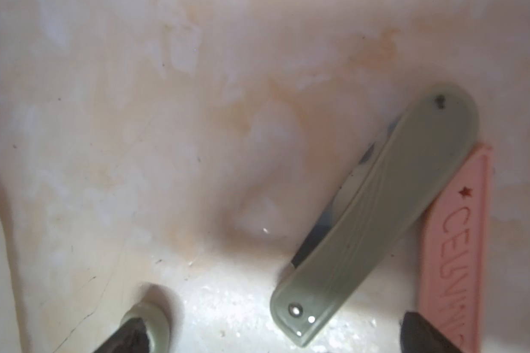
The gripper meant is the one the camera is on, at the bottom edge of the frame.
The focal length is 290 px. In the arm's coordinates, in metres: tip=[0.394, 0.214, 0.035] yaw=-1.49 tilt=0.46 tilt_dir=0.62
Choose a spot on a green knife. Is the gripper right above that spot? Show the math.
Green knife: pixel (376, 206)
Going straight down, the gripper lands at: (283, 307)
Offset right in the picture ≈ 0.033 m
Offset up in the picture ≈ 0.040 m
Picture right, in the arm's axes = (cos(yaw), sin(yaw)) = (cos(-1.49), sin(-1.49)) = (0.081, -0.997)
Picture up, in the arm's axes = (-sin(yaw), cos(yaw)) = (0.997, 0.081)
Move = offset right * picture right + offset up * picture up = 0.033 * (0.081, -0.997) + 0.040 * (0.997, 0.081) = (0.043, -0.030) m
New position = tip + move = (0.394, 0.214) + (0.043, -0.030) = (0.437, 0.184) m
Length of the move = sqrt(0.043^2 + (-0.030)^2) = 0.052 m
Lined up (within 0.02 m)? 0.052 >= 0.02, so no
